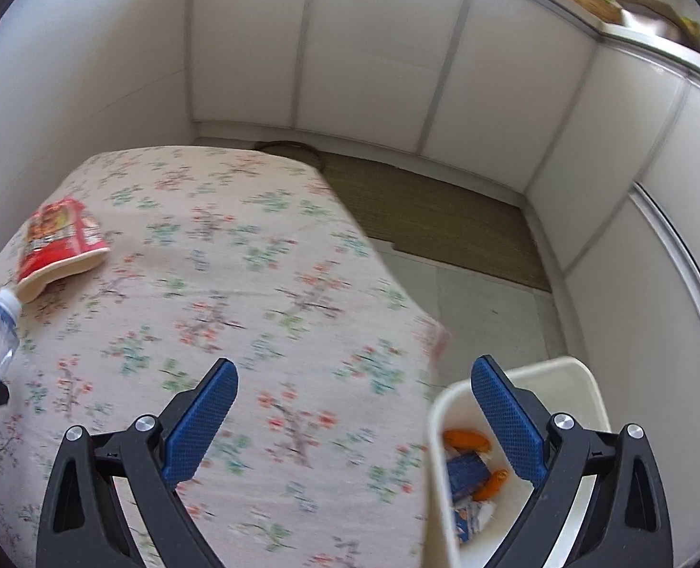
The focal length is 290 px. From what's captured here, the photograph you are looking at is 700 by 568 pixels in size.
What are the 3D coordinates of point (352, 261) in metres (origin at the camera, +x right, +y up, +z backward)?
(0.002, 0.021, -0.273)

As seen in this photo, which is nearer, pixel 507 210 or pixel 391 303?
pixel 391 303

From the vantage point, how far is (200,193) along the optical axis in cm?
29.7

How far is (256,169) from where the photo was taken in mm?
342

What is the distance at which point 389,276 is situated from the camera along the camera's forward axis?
10.99 inches

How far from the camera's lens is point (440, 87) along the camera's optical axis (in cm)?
64.2

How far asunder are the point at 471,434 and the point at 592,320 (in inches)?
14.71

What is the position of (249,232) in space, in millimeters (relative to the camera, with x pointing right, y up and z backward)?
(-100, 51, -277)

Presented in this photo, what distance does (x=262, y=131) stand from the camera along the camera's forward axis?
851mm

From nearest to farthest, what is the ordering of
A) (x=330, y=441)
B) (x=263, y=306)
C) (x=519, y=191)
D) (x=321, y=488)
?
(x=321, y=488) < (x=330, y=441) < (x=263, y=306) < (x=519, y=191)

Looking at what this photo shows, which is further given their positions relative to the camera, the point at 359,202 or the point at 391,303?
the point at 359,202

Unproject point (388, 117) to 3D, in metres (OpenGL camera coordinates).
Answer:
(0.111, 0.482, -0.746)

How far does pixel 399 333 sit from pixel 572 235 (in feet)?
2.111

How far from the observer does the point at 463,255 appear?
2.290ft

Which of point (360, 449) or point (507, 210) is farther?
point (507, 210)

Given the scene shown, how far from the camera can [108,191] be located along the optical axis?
275mm

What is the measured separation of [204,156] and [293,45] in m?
0.547

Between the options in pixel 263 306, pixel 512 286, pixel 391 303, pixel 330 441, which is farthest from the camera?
pixel 512 286

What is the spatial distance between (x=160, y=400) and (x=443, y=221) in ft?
2.499

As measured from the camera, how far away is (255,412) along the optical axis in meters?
0.181

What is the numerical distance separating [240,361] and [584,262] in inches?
28.07

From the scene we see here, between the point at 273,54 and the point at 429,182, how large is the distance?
2.049 feet

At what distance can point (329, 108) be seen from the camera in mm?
750
